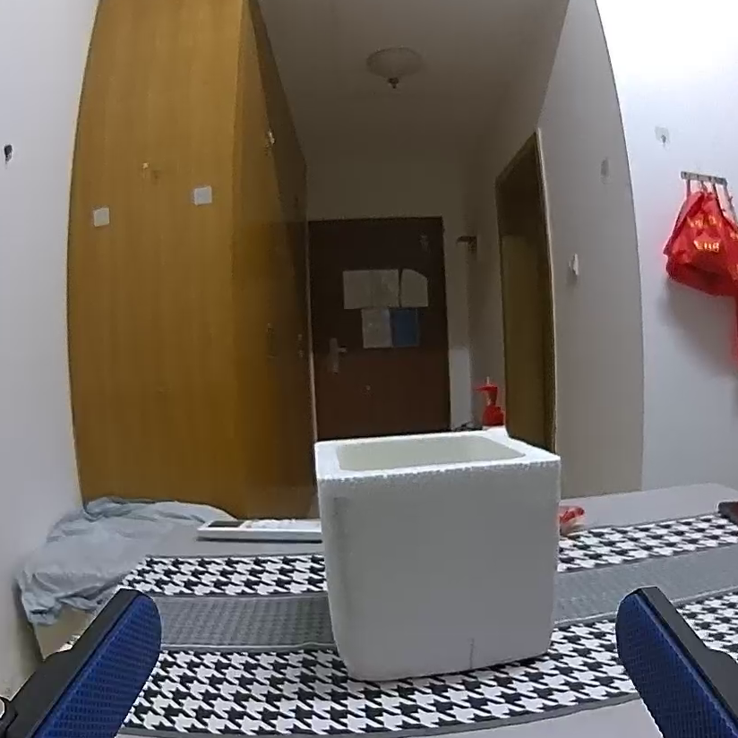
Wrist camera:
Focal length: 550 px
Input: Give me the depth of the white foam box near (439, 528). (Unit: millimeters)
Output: 374 mm
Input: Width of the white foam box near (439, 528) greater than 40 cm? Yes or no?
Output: no
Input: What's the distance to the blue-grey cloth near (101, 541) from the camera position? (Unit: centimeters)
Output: 139.3 cm
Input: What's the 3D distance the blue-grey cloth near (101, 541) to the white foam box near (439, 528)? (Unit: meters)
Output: 1.343 m
